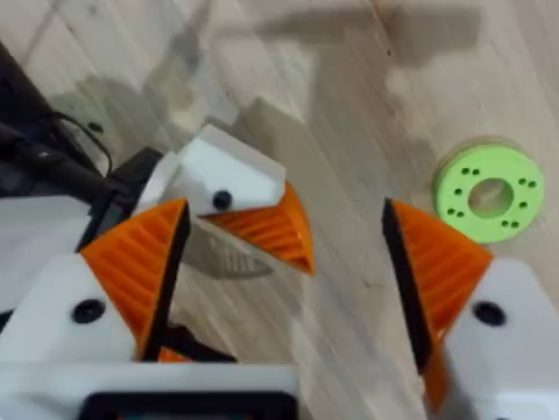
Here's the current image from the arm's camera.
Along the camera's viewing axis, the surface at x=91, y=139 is 0.399 m out.
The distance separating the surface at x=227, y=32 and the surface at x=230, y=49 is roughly 0.014 m.
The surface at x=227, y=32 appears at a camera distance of 0.355 m.
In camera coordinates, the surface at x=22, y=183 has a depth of 0.210 m.
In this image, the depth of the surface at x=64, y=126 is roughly 0.396 m.
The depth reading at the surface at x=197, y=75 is 0.369 m.
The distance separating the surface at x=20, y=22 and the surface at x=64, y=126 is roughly 0.092 m.
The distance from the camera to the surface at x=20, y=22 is 0.367 m.
